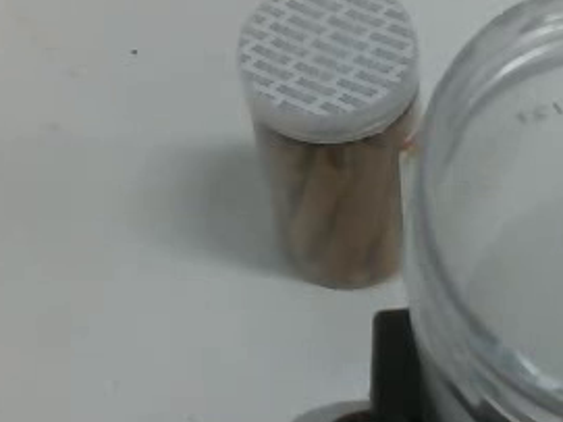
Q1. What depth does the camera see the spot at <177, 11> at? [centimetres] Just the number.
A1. 62.2

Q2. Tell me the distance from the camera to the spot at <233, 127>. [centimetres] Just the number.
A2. 57.9

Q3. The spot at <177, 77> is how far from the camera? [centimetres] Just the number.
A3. 59.9

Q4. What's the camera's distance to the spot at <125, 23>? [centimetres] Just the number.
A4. 62.1

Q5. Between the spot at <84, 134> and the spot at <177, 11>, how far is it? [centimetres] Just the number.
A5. 8.2

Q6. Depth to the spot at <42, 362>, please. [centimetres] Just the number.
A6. 52.4

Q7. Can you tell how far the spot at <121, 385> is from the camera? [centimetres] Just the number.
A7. 51.4

